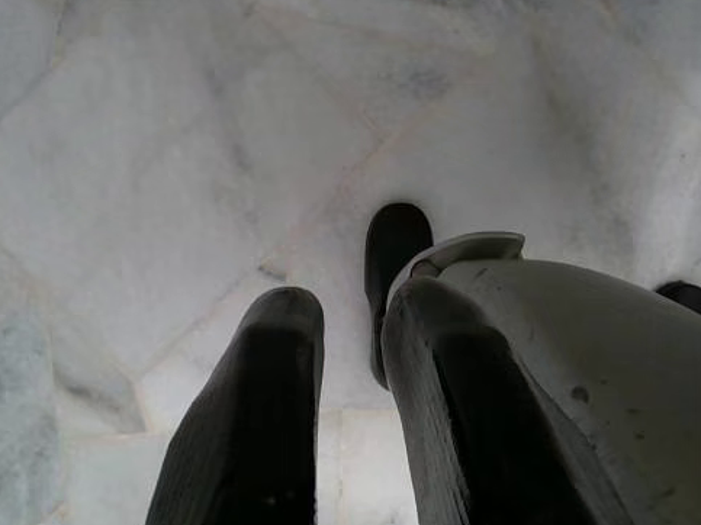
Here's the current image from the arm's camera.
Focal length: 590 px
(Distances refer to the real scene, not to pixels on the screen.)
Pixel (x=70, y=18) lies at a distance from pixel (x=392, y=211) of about 41.1 centimetres.
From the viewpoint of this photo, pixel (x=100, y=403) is 66.3 centimetres away.
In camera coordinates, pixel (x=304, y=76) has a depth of 63.2 centimetres.
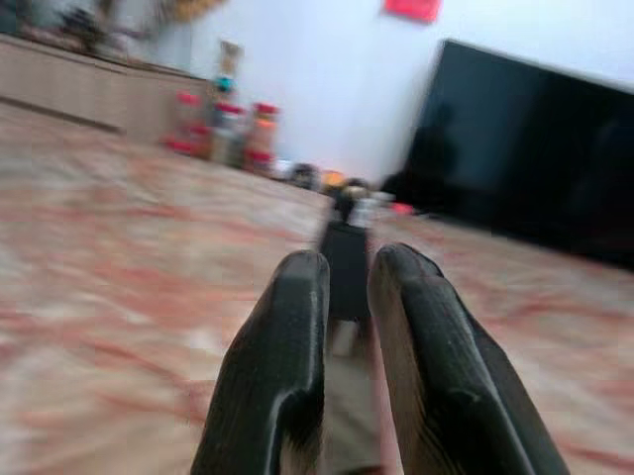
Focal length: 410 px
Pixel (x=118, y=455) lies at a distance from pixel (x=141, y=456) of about 1.4 centimetres.
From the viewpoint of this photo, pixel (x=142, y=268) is 47.6 centimetres away.
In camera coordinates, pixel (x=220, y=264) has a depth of 54.0 centimetres.
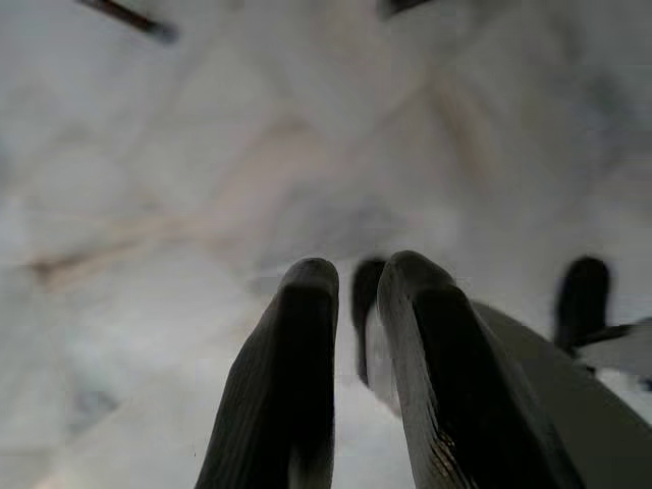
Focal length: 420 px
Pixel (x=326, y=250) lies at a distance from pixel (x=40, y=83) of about 69.6 centimetres.
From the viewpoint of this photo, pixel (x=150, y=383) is 67.5 centimetres away.
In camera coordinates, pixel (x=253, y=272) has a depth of 64.7 centimetres.
